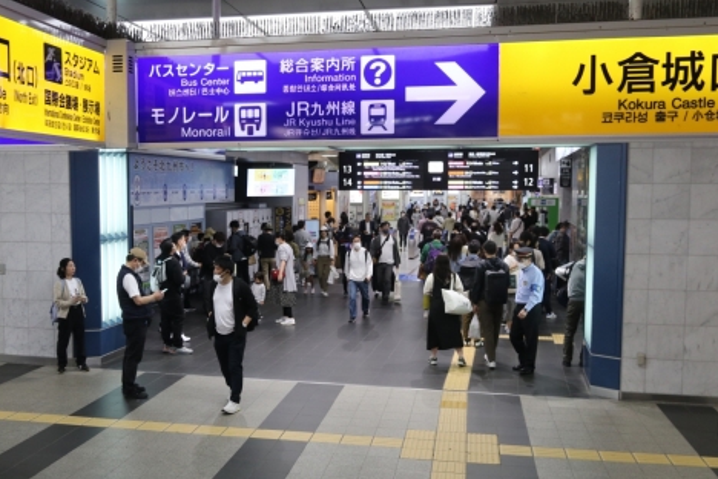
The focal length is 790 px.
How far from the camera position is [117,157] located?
944 cm

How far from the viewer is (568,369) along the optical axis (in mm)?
9451

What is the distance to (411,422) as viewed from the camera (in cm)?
713

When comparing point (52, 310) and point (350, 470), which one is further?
point (52, 310)

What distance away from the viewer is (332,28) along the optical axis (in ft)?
27.9

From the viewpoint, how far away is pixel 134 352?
780 cm

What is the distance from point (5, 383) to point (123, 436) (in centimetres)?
251

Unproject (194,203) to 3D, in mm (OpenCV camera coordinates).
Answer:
(-2995, -655, 14080)

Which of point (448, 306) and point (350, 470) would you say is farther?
point (448, 306)

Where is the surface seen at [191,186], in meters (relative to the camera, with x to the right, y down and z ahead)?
(-3.02, -0.95, 13.92)

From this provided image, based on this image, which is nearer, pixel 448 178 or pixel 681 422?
pixel 681 422

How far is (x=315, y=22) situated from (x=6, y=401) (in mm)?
5113

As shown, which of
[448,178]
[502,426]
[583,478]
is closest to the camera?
[583,478]

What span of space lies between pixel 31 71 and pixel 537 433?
550 cm

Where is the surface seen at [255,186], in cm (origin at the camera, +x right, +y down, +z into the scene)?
(-233, -119, 1750)

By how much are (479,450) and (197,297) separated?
939 centimetres

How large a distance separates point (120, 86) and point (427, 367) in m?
4.81

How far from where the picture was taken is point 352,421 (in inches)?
280

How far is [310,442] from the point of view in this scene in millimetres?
6495

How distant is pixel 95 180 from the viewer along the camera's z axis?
8.93 meters

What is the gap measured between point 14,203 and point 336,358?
4.35m

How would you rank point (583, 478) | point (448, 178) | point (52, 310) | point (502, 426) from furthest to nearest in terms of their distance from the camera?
point (448, 178) > point (52, 310) > point (502, 426) > point (583, 478)

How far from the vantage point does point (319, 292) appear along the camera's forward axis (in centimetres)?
1613
